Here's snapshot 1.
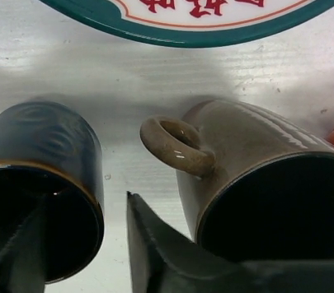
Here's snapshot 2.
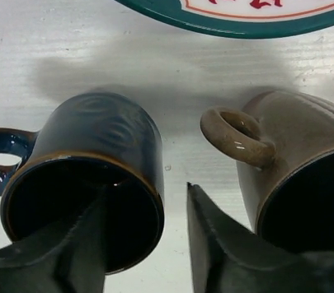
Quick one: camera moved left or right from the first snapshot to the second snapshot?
Left
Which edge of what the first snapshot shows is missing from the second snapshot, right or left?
Right
